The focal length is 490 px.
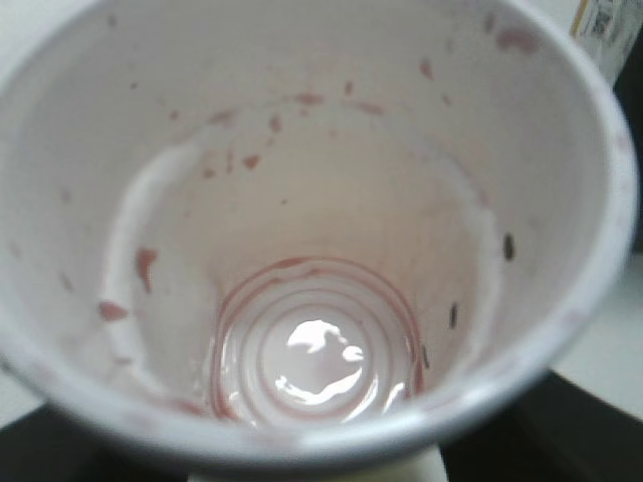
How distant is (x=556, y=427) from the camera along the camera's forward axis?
6.5cm

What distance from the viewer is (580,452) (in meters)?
0.058

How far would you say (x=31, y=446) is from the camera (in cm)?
6.1

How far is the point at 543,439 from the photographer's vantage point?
0.062m

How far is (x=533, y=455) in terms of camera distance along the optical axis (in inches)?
2.37

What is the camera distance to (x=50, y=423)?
0.220ft

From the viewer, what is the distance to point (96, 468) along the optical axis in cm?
5.6

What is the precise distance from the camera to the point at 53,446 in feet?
0.201
